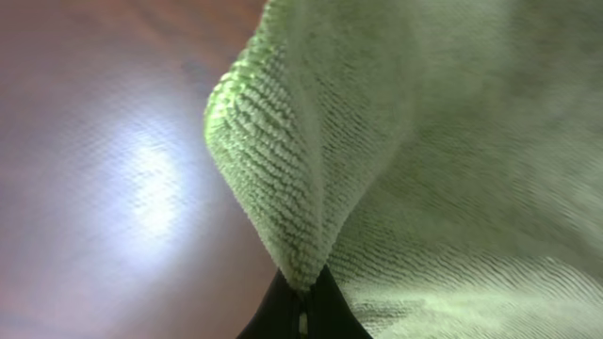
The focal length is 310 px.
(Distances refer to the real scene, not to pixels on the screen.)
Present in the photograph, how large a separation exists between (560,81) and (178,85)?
18.1cm

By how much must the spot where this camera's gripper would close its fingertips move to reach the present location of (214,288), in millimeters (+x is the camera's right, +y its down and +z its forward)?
(-52, 40, 93)

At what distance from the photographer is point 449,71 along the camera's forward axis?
142 mm

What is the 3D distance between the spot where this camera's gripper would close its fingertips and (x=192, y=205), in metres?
0.098

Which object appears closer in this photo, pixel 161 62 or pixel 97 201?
pixel 161 62

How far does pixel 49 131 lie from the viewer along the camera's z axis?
160 mm

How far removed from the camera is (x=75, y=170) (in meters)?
0.167

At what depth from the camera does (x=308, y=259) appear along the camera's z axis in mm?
85

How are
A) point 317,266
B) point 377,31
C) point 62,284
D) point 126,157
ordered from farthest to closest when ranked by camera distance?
1. point 62,284
2. point 126,157
3. point 377,31
4. point 317,266

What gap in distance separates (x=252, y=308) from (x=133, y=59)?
0.157m

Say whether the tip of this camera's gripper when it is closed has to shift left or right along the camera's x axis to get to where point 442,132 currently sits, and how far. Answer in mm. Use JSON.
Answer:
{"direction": "right", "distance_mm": 70}

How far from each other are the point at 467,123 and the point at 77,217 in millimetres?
218

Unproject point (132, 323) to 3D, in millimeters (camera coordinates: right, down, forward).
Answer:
(-109, 102, 199)

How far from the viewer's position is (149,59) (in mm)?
148

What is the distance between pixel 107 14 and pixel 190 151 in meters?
0.073

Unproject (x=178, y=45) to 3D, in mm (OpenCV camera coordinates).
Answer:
(-57, -59, 145)

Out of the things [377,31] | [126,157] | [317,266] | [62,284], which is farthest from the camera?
[62,284]

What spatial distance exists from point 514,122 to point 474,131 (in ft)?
0.063

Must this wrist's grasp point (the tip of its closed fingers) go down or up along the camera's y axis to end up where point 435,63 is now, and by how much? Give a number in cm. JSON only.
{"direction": "up", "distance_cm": 8.3}

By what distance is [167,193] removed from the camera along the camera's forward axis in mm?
170

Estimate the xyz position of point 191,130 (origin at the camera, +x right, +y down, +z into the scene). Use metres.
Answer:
(-0.056, -0.020, 0.158)

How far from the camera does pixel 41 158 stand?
0.542 ft

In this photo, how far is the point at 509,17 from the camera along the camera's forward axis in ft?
0.439

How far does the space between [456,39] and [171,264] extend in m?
0.195

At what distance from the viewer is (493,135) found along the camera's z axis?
0.147m

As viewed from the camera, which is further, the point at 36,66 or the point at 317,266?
the point at 36,66

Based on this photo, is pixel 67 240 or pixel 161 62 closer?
pixel 161 62
